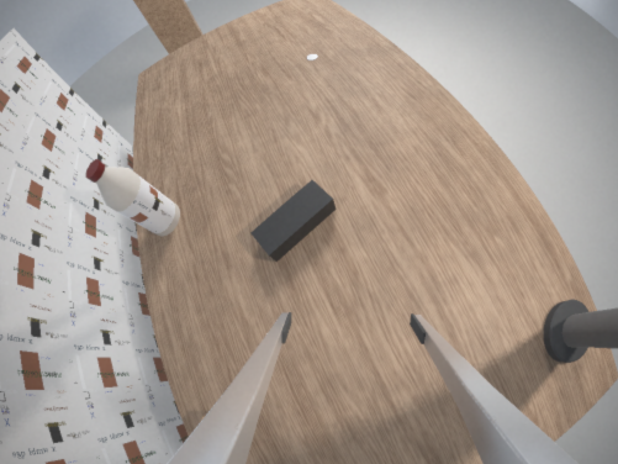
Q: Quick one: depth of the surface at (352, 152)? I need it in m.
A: Maybe 0.432 m.
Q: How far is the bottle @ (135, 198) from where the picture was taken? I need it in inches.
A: I'd say 14.0 in.
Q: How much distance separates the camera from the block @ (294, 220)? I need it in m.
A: Somewhere near 0.373 m.
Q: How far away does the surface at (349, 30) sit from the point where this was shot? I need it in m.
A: That's 0.564 m.
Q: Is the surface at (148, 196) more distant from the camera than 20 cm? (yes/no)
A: Yes
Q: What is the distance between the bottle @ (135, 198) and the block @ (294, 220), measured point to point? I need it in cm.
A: Looks like 23.6 cm.
